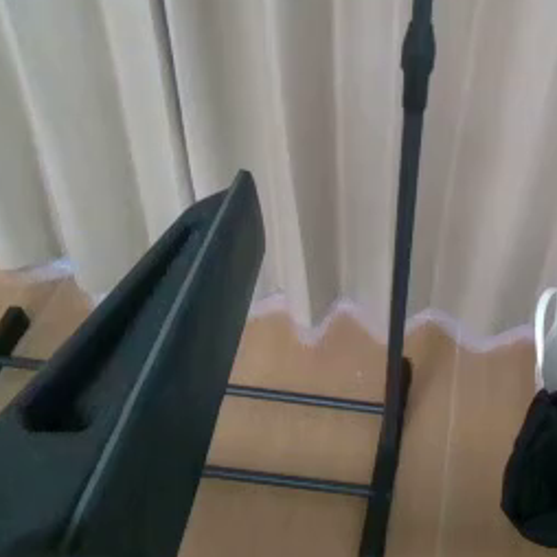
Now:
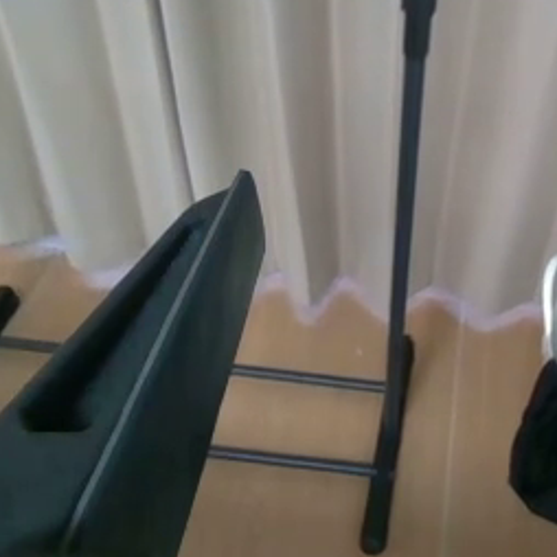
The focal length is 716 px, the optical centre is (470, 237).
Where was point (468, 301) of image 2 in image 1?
[465, 322]
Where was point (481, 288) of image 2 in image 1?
[478, 309]
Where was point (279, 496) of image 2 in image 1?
[280, 516]
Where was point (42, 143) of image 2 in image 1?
[54, 172]
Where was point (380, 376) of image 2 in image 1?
[378, 397]
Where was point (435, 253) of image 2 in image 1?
[433, 277]
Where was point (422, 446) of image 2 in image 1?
[418, 467]
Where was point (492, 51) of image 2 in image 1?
[488, 89]
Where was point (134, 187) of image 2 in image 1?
[142, 212]
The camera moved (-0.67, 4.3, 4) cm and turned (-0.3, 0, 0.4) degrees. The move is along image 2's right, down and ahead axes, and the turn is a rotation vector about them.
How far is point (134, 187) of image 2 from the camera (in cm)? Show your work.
In image 1: (142, 212)
Lens distortion: small
With the camera's turn undone = (142, 212) rotated by (0.3, 0, -0.4) degrees = (142, 211)
Parallax in y = 211 - 187 = 24 px
Pixels from centre = 211 - 237 = -26 px
Depth = (focal length * move down - pixels from centre * move ahead) / parallax = (716 * 4.3 - (-26) * 4) / 24 = (3078.8 - (-104)) / 24 = 3182.8 / 24 = 132.6 cm
